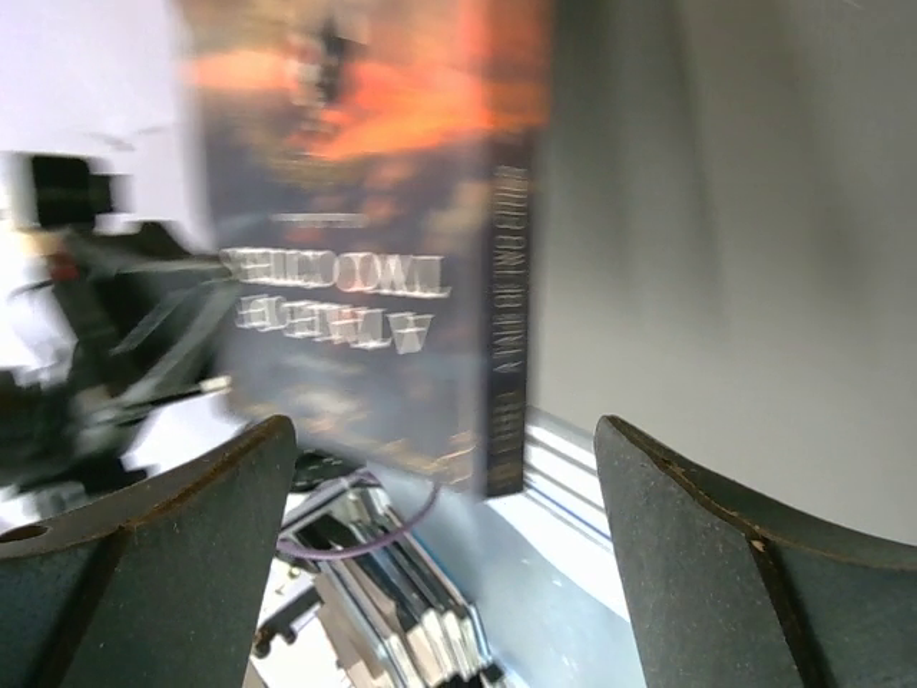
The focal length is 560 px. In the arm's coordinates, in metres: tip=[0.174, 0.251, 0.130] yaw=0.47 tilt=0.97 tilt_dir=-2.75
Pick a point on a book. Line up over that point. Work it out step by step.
Book: at (370, 128)
Going straight down, the gripper lands at: (721, 273)
Gap right in the image ≈ -0.077 m
Gap up in the image ≈ 0.045 m
Image right, in the arm's axes = (cos(yaw), sin(yaw)) = (cos(0.47), sin(0.47)) = (0.892, 0.453)
Image up, in the arm's axes = (-sin(yaw), cos(yaw)) = (-0.453, 0.892)
Move = gap right · image right + gap up · image up = -0.077 · (0.892, 0.453) + 0.045 · (-0.453, 0.892) = (-0.089, 0.005) m
New position = tip + move = (0.174, 0.251) + (-0.089, 0.005) = (0.085, 0.256) m
Length of the move = √((-0.089)² + 0.005²) = 0.089 m
Lined up to begin with (within 0.02 m)? 0.089 ≥ 0.02, so no
